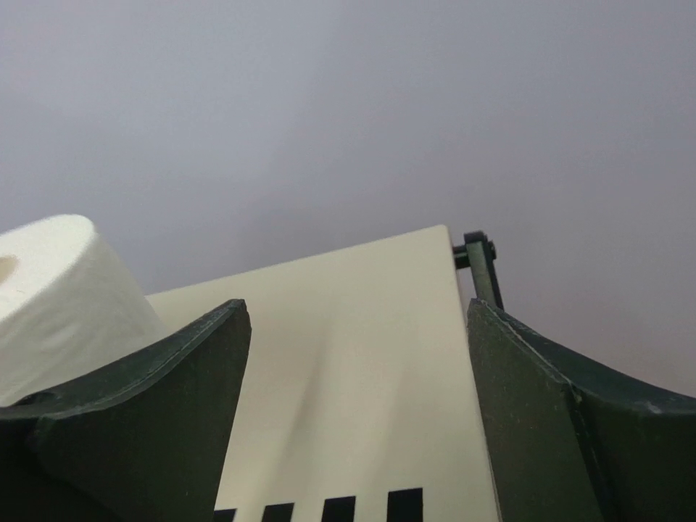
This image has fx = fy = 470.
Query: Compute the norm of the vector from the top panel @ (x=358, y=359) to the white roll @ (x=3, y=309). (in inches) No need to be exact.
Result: About 5 in.
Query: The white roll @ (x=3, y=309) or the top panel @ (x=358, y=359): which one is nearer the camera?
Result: the white roll
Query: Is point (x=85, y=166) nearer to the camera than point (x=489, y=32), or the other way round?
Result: The closer one is point (x=489, y=32).
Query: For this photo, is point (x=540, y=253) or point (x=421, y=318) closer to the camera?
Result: Point (x=421, y=318) is nearer.
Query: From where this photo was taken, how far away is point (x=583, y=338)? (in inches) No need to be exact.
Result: It's 19 in away.
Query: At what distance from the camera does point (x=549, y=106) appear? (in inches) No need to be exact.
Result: Roughly 14 in.
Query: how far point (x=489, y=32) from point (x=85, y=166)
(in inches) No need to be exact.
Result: Looks like 16 in.
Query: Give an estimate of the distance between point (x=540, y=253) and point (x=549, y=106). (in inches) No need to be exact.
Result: Straight line: 6 in.
